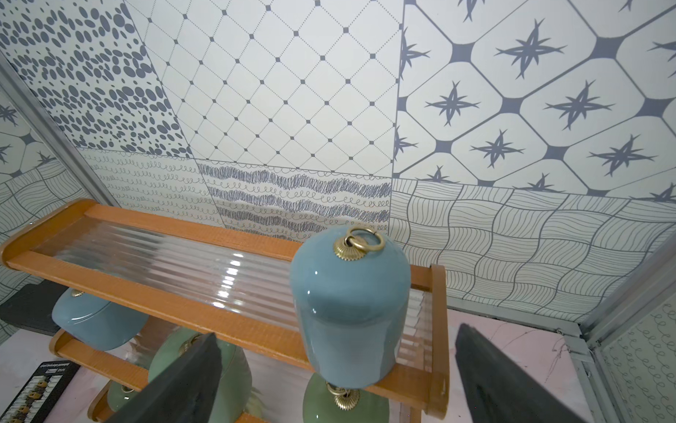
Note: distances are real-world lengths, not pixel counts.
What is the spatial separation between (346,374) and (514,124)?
33.9 cm

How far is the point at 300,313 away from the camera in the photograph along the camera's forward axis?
0.147 m

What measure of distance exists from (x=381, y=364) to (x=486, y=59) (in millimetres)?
319

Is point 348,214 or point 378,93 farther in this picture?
point 348,214

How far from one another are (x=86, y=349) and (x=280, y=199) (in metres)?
0.351

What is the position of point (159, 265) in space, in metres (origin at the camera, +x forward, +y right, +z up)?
(0.270, -0.196, -0.055)

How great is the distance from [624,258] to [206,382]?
57.5 cm

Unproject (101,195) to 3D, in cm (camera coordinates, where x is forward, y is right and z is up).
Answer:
(68.4, -66.8, 4.2)

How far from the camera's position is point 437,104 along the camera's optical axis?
32.5 cm

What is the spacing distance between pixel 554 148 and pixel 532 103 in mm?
69

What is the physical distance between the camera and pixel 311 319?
140 mm

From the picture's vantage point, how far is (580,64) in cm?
26.5

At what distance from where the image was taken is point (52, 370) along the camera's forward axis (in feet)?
1.525

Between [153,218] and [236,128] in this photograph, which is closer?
[153,218]

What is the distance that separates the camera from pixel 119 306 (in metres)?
0.324

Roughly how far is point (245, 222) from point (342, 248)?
1.659ft

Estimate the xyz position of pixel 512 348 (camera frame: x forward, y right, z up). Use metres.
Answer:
(0.453, 0.315, -0.230)

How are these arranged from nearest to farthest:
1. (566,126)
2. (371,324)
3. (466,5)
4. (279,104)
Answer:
(371,324) < (466,5) < (566,126) < (279,104)

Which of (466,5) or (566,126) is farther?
(566,126)

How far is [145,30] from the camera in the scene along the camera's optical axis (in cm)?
37.3

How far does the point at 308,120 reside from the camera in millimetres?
388

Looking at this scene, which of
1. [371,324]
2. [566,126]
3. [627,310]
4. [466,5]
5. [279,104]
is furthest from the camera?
[627,310]

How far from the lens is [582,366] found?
438mm
